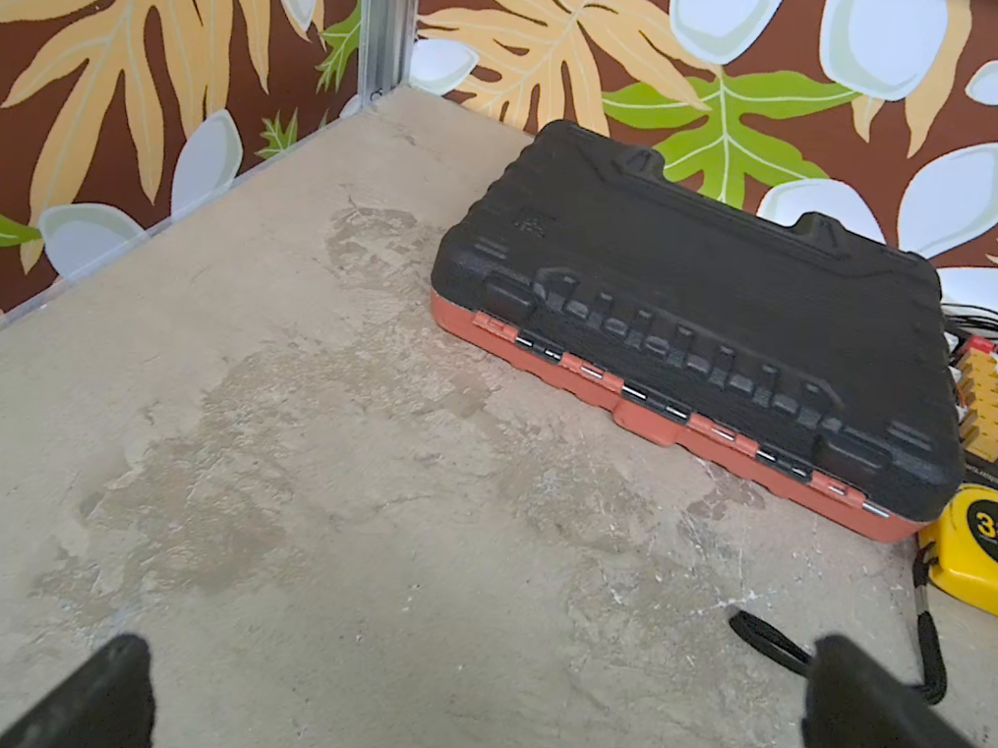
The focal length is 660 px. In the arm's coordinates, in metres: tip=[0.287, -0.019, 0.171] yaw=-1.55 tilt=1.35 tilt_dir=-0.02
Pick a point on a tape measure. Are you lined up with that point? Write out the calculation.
Tape measure: at (997, 565)
Spot straight below the gripper: below the picture
Gap right in the picture ≈ 0.263 m
Gap up in the picture ≈ 0.117 m
Picture right, in the arm's axes = (cos(yaw), sin(yaw)) = (cos(-1.55), sin(-1.55)) = (0.021, -1.000)
Picture up, in the arm's axes = (-sin(yaw), cos(yaw)) = (1.000, 0.021)
Move = gap right · picture right + gap up · picture up = 0.263 · (0.021, -1.000) + 0.117 · (1.000, 0.021) = (0.123, -0.261) m
Goal = tip + move = (0.287, -0.019) + (0.123, -0.261) = (0.410, -0.280) m
Distance to move = √(0.123² + (-0.261)²) = 0.289 m
Lined up (within 0.02 m)? 0.289 ≥ 0.02, so no
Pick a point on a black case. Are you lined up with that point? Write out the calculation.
Black case: at (768, 327)
Spot straight below the gripper: below the picture
Gap right in the picture ≈ 0.172 m
Gap up in the picture ≈ 0.211 m
Picture right, in the arm's axes = (cos(yaw), sin(yaw)) = (cos(-1.55), sin(-1.55)) = (0.021, -1.000)
Picture up, in the arm's axes = (-sin(yaw), cos(yaw)) = (1.000, 0.021)
Move = gap right · picture right + gap up · picture up = 0.172 · (0.021, -1.000) + 0.211 · (1.000, 0.021) = (0.215, -0.168) m
Goal = tip + move = (0.287, -0.019) + (0.215, -0.168) = (0.502, -0.187) m
Distance to move = √(0.215² + (-0.168)²) = 0.273 m
Lined up (within 0.02 m)? 0.273 ≥ 0.02, so no
